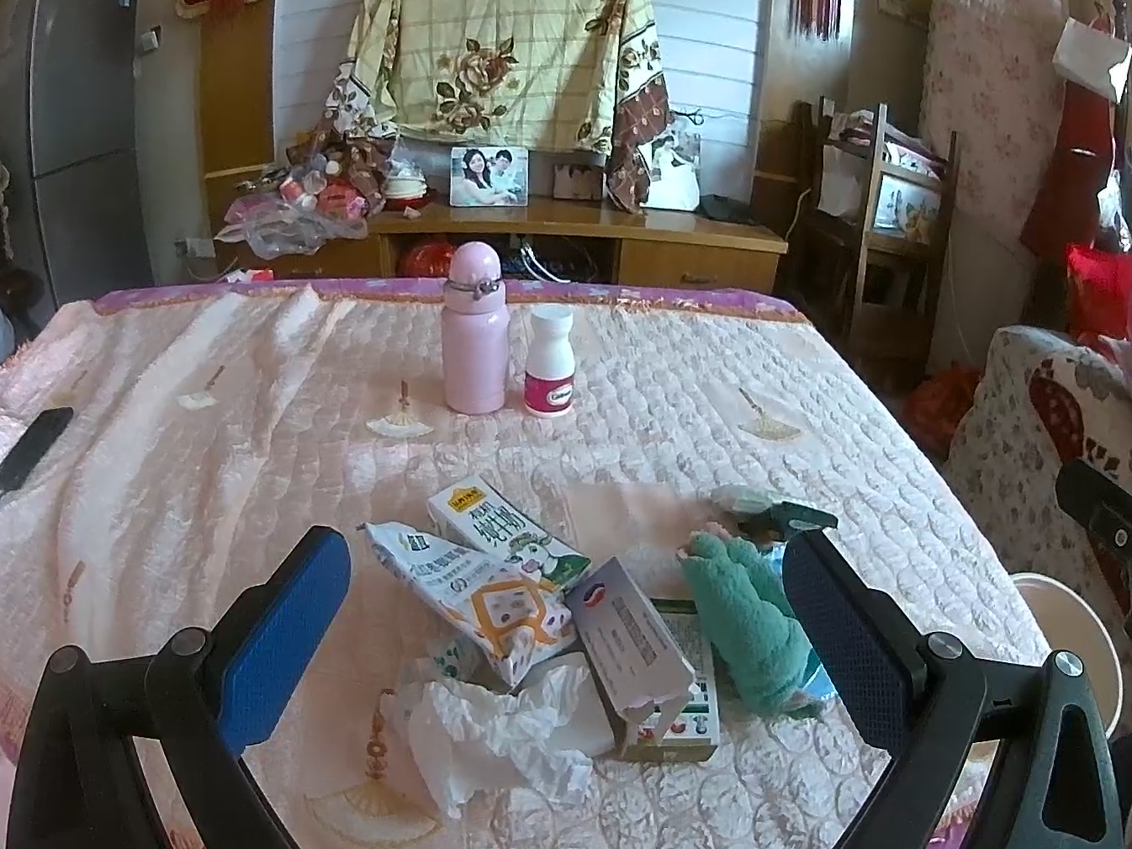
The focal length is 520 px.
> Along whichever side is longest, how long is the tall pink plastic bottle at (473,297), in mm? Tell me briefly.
Judging from the image, the tall pink plastic bottle at (473,297) is about 170mm long.
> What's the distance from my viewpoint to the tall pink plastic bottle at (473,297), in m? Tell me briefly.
Measured from the camera, the tall pink plastic bottle at (473,297) is 0.463m away.
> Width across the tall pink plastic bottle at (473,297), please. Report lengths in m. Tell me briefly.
In reality, the tall pink plastic bottle at (473,297) is 0.063m wide.
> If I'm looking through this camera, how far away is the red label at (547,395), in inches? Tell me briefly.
The red label at (547,395) is at a depth of 20.4in.
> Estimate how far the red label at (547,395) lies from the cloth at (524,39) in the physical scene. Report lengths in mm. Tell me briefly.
The 3D distance between the cloth at (524,39) and the red label at (547,395) comes to 1383mm.
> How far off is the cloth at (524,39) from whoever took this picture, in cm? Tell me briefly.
Looking through the camera, the cloth at (524,39) is about 134.1cm away.
